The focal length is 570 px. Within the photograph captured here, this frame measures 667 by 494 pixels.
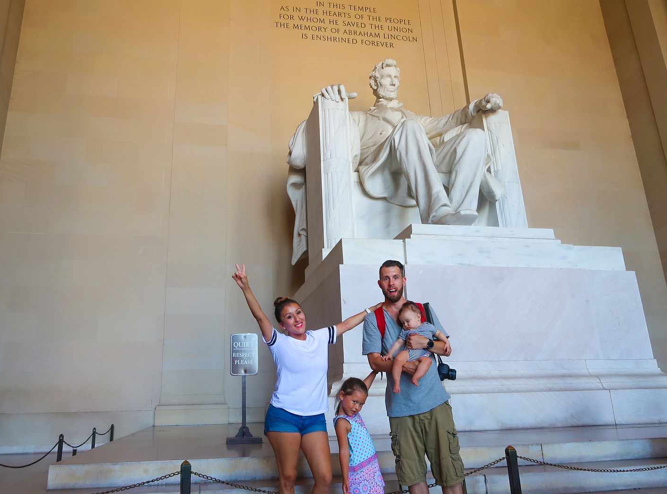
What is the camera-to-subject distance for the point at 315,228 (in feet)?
17.2

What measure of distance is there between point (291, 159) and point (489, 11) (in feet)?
15.3

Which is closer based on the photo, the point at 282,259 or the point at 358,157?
the point at 358,157

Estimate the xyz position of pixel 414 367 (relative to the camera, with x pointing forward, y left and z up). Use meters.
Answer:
(2.21, -0.32, -0.47)

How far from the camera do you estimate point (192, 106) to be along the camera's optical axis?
6958 millimetres

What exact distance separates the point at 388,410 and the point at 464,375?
1577 millimetres

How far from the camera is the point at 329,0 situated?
798cm

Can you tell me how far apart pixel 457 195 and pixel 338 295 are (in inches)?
61.4

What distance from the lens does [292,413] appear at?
7.48 ft

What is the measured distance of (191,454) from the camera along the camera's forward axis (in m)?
2.98

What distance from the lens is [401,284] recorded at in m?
2.40

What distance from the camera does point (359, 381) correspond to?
7.62 feet

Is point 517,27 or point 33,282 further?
point 517,27

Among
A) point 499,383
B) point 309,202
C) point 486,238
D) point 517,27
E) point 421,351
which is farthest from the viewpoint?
point 517,27

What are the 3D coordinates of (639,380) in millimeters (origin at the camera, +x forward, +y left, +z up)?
(3923, -2123, -924)

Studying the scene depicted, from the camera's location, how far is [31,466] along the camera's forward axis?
4.27m

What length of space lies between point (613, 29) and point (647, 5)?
2.25ft

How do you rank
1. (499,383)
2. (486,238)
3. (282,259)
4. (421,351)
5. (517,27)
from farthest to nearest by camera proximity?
(517,27) > (282,259) > (486,238) > (499,383) > (421,351)

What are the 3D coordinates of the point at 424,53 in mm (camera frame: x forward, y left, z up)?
(8047, -1300, 2747)

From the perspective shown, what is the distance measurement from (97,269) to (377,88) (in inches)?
141

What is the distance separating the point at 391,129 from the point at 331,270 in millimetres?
2089

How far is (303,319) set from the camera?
2427mm

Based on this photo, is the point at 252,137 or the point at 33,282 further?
the point at 252,137
